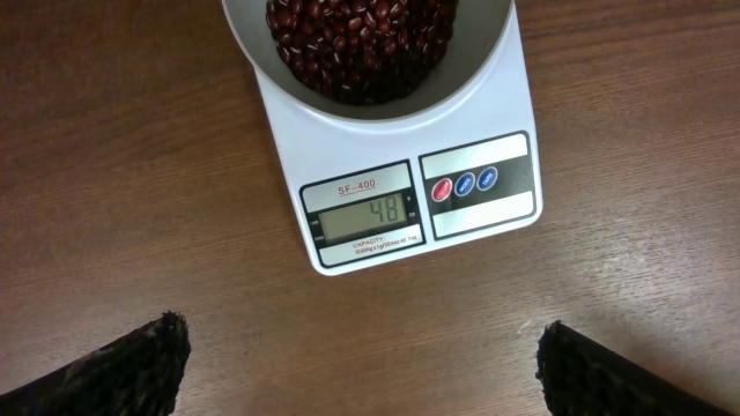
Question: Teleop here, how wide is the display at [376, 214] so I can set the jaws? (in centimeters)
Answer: 1.8 cm.

